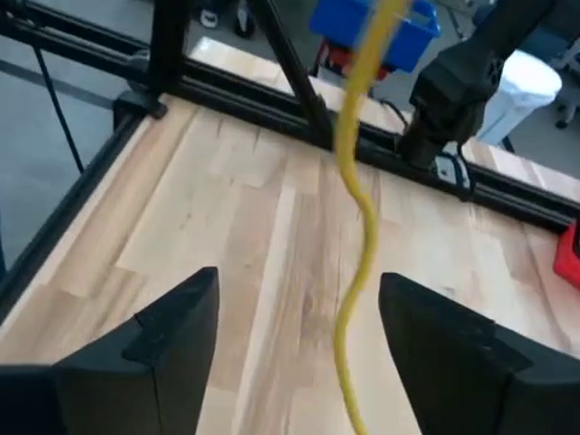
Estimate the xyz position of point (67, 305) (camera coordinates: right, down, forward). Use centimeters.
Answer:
(-17.8, 7.0, 30.0)

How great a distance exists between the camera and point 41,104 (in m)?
1.446

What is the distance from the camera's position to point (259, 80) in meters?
0.611

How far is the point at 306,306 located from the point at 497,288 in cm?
25.7

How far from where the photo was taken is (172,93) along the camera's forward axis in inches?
20.17

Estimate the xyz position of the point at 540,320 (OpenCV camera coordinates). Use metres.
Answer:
(0.292, 0.121, 0.473)

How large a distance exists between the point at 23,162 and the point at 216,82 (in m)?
1.060

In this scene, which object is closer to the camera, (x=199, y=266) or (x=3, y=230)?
(x=199, y=266)

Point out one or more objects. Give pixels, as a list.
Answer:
- cord [367, 243]

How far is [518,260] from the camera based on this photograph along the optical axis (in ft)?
1.753

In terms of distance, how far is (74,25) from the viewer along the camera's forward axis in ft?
1.684

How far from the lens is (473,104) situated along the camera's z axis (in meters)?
0.478

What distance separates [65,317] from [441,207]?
1.554ft

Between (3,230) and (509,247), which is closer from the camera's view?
(509,247)

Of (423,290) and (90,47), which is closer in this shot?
(423,290)

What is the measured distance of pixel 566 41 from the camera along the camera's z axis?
2431 millimetres

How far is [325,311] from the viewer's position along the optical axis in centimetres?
38.0

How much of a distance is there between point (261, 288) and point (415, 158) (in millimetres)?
307
